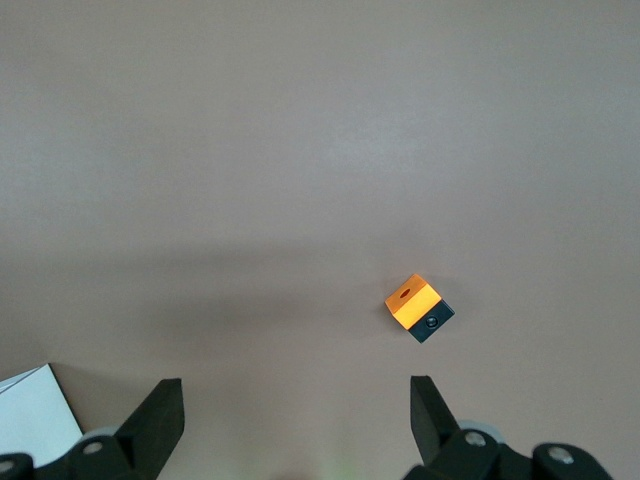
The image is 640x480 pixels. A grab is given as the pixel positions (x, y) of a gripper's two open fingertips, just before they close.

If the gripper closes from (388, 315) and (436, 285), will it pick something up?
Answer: Yes

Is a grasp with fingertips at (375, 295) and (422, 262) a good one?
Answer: No

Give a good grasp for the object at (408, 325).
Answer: [[398, 327], [440, 288]]

